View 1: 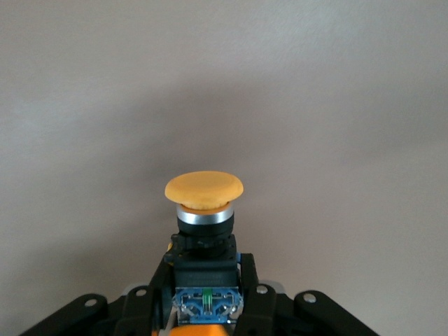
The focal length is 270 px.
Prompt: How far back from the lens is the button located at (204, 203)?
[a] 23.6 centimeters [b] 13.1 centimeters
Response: b

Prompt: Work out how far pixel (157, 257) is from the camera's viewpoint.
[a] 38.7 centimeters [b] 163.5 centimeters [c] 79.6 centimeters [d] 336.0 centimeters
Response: a

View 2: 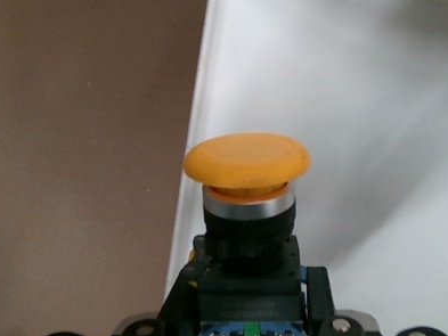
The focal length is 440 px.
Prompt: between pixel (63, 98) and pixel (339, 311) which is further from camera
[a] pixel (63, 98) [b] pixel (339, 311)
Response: a

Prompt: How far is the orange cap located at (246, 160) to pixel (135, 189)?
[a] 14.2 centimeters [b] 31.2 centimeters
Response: b

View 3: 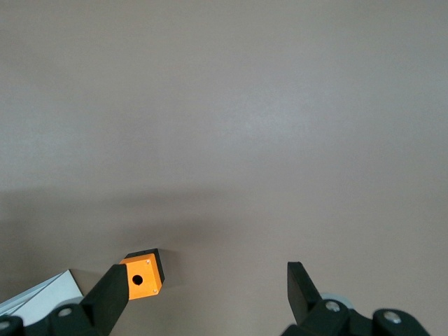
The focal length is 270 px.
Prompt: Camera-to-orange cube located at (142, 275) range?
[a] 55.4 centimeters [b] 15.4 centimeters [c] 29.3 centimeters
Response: a

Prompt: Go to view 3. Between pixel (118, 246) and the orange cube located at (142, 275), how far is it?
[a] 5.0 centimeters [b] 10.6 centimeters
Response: b

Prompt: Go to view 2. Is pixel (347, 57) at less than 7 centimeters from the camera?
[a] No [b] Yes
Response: a

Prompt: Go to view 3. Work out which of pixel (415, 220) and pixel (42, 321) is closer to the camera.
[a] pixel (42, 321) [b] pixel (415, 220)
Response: a

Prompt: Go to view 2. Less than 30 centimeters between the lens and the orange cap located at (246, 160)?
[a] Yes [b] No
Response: a

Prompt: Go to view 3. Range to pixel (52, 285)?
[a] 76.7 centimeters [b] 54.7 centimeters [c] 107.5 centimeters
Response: b

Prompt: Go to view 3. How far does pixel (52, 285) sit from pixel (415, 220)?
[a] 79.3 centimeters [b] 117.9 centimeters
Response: a

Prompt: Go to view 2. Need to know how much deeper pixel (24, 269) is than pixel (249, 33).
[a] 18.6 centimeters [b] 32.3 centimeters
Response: b

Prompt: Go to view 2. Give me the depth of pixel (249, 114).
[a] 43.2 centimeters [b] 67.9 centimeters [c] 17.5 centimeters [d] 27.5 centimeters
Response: c

